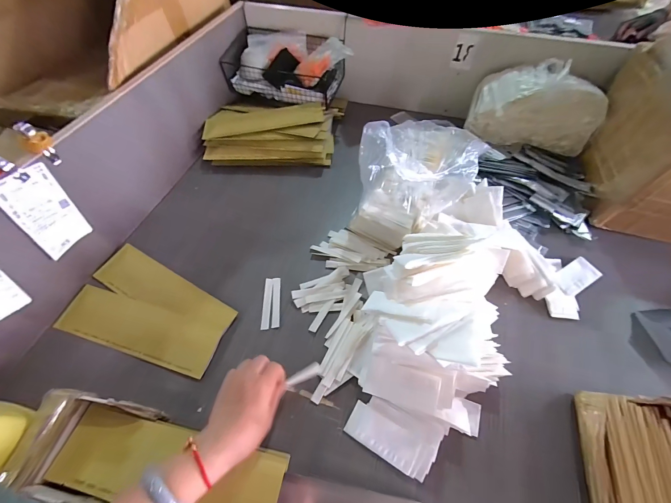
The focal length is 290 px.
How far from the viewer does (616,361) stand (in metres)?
0.440

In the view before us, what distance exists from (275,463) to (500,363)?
322 millimetres

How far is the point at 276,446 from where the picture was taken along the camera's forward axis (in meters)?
0.390

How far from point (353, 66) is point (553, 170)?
52.9 centimetres

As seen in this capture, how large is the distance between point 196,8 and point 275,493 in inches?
36.26

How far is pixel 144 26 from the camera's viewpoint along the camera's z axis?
21.34 inches

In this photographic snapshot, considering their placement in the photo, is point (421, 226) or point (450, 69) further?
point (450, 69)

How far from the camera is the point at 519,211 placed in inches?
23.10

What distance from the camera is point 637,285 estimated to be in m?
0.553

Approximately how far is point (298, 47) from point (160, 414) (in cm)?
78.8

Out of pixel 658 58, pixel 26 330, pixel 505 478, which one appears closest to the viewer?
pixel 505 478

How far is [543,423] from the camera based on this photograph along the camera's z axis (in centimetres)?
39.0

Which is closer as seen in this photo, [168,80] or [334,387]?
[334,387]

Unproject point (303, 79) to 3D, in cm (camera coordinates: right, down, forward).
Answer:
(-7.4, -39.2, 65.5)

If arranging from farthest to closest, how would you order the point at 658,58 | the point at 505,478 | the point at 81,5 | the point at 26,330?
1. the point at 81,5
2. the point at 658,58
3. the point at 26,330
4. the point at 505,478

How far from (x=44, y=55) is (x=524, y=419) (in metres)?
1.151

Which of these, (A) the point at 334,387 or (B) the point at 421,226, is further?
(B) the point at 421,226

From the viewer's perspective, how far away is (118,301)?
19.50 inches

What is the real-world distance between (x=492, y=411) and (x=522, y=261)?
0.241 meters

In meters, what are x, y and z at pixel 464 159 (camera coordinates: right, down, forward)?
(0.198, -0.142, 0.441)

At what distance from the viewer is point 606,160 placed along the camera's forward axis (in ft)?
1.858

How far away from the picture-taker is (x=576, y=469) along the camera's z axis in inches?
14.39

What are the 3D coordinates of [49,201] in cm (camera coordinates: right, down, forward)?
(-42.8, -7.5, 43.1)
